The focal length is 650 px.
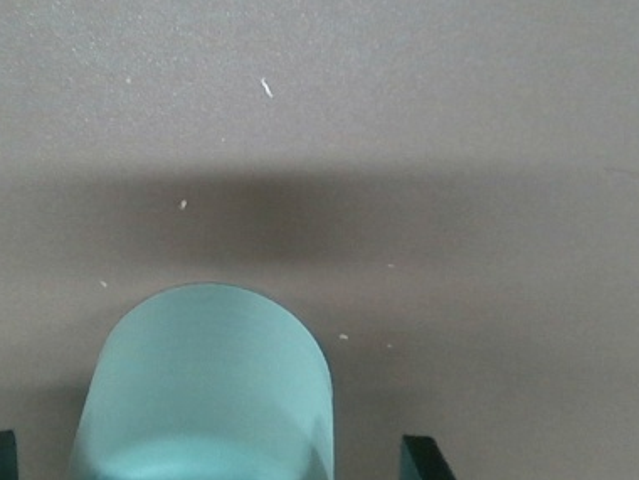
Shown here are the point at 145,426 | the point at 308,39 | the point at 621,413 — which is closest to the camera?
the point at 145,426

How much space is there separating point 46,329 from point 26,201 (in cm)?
4.0

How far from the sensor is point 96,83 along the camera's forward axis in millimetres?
184

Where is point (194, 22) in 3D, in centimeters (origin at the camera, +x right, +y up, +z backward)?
(-3.6, 6.3, -18.4)

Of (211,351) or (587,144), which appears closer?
(211,351)

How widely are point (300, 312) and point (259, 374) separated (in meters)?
0.045

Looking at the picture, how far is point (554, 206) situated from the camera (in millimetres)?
206

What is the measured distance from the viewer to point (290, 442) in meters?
0.140

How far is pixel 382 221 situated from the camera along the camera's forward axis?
0.660ft

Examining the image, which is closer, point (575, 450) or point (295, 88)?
point (295, 88)

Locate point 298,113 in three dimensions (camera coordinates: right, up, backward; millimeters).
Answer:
(-7, 37, -192)

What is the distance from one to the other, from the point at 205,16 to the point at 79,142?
0.052 meters

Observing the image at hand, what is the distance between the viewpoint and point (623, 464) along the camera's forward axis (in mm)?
225

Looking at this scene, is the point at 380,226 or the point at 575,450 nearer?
the point at 380,226

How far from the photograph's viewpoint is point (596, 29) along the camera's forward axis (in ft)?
0.645

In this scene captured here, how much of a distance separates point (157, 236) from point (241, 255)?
1.03 inches

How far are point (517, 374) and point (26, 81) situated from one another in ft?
0.578

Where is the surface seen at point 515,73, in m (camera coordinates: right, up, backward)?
(0.058, 0.049, -0.196)

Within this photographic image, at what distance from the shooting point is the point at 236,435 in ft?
0.426

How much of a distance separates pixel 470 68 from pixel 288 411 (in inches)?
4.42

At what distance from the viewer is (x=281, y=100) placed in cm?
19.1

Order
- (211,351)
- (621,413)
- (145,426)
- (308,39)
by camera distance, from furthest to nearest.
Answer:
(621,413)
(308,39)
(211,351)
(145,426)

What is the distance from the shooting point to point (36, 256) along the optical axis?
192mm
